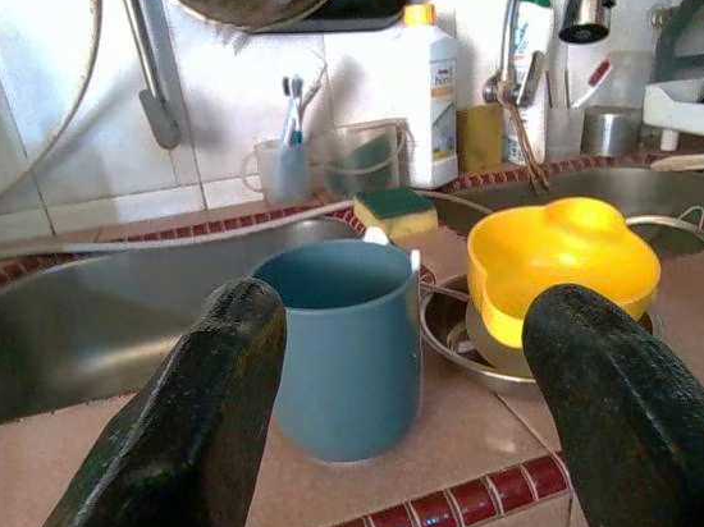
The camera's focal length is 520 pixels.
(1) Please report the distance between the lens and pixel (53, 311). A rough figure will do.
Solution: 59 centimetres.
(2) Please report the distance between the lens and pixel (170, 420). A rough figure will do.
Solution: 6 centimetres.
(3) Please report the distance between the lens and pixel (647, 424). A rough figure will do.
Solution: 6 centimetres.
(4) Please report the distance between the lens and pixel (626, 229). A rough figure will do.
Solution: 32 centimetres.
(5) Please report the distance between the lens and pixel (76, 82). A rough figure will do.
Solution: 61 centimetres.
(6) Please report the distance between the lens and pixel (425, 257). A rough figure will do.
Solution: 49 centimetres.
